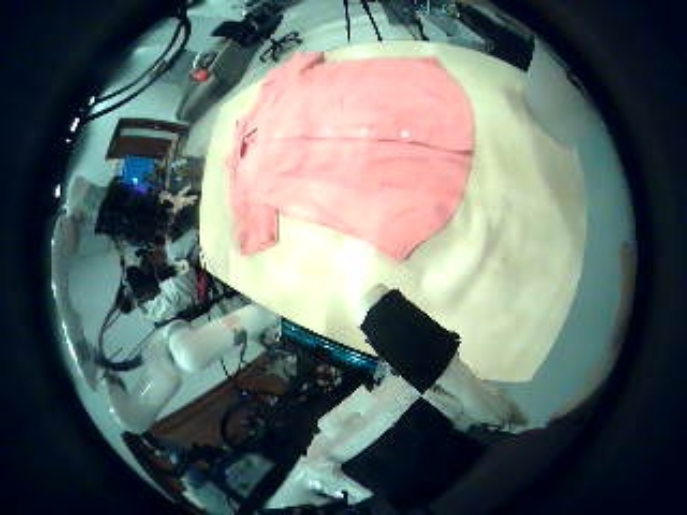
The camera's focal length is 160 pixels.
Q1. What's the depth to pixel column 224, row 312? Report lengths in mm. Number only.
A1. 1889

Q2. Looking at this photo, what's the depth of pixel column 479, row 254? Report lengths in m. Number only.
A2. 0.209

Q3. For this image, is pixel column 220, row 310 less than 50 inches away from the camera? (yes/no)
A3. no

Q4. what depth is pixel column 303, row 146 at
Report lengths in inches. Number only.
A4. 12.1

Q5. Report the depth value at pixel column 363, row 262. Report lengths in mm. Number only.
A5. 297

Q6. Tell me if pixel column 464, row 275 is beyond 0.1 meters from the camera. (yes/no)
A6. yes

